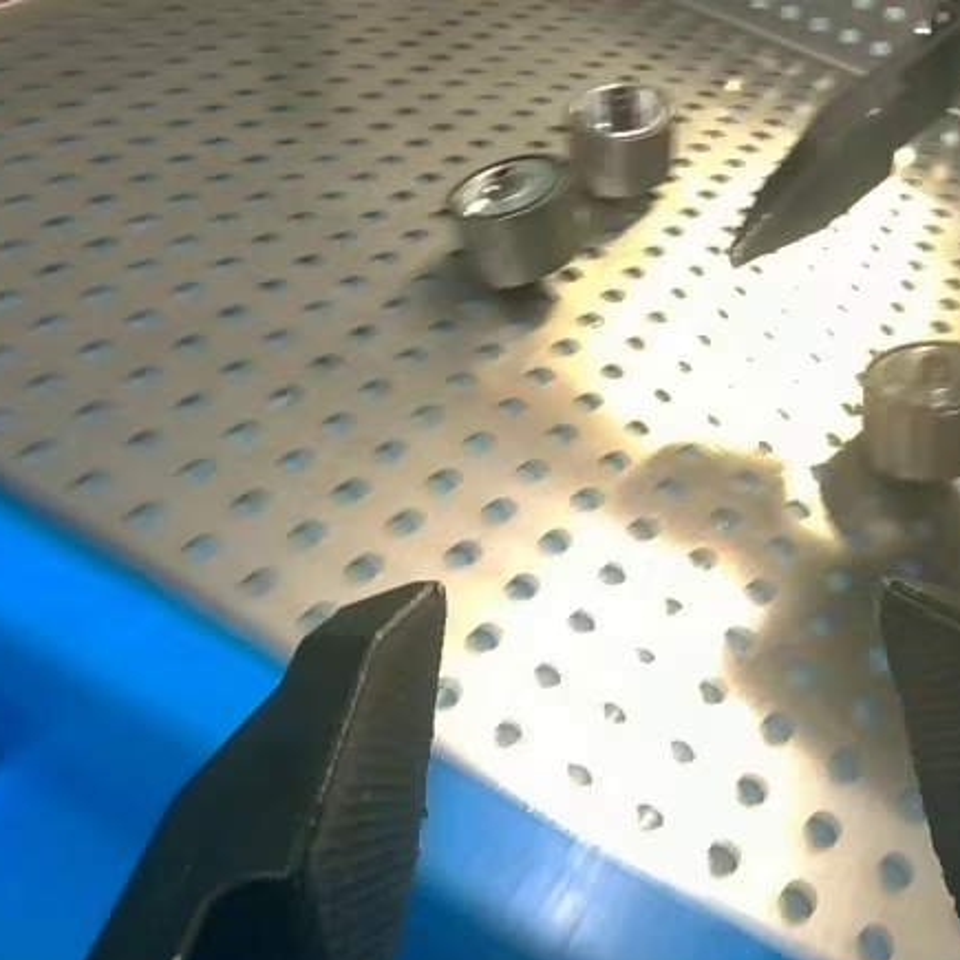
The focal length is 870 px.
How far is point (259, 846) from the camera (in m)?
0.060
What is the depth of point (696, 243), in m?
0.288
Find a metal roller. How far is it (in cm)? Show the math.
Pixel: (934, 396)
Endpoints: (935, 343), (935, 480)
Apparent size = 480 − 343 = 137 px
True size ≈ 3.5 cm
Depth = focal length × true size / apparent size = 870 × 3.5 / 137 = 22.2 cm
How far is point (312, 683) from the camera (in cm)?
7.5
